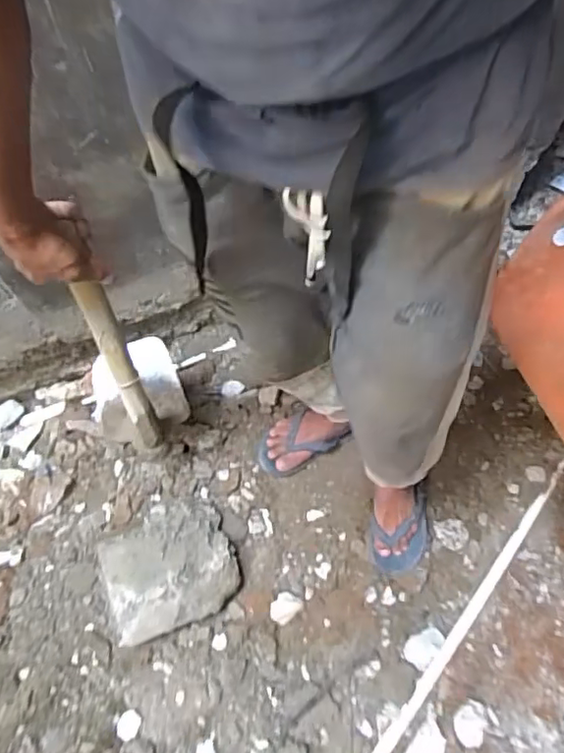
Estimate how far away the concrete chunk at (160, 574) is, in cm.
111.7
